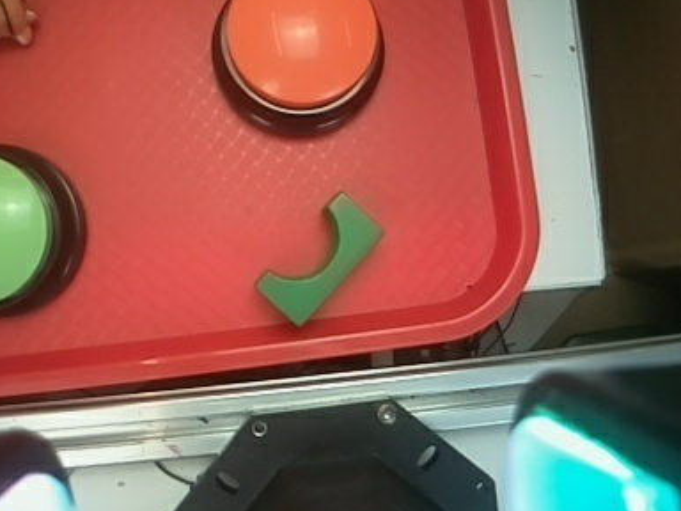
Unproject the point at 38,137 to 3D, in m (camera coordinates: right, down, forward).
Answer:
(-0.163, -0.064, 0.303)

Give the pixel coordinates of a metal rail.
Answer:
(291,400)

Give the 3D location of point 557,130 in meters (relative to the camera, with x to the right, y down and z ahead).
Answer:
(0.129, -0.074, 0.353)

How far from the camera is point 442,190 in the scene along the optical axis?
328 millimetres

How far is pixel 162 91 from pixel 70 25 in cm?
6.4

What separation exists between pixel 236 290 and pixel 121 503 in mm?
132

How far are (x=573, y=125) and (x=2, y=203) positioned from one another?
12.50 inches

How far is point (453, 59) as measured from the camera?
0.332m

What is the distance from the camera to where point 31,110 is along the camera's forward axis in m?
0.303

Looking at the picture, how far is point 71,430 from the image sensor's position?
0.299m

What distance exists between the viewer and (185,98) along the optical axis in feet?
1.027

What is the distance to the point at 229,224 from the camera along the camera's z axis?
31.3 cm

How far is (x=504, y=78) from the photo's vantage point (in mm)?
324

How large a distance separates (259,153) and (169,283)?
85mm

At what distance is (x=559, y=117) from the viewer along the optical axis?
0.353 meters
